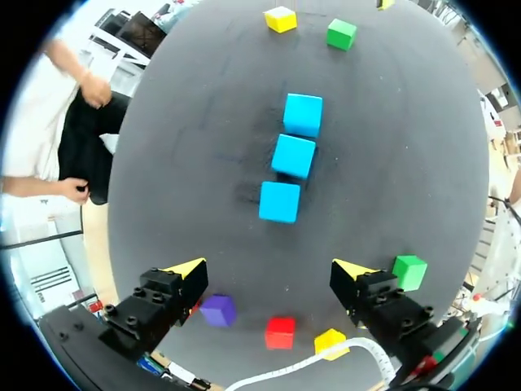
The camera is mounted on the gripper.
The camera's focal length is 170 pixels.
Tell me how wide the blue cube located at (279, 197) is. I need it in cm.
3.1 cm.
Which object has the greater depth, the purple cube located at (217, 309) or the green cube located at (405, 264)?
The purple cube.
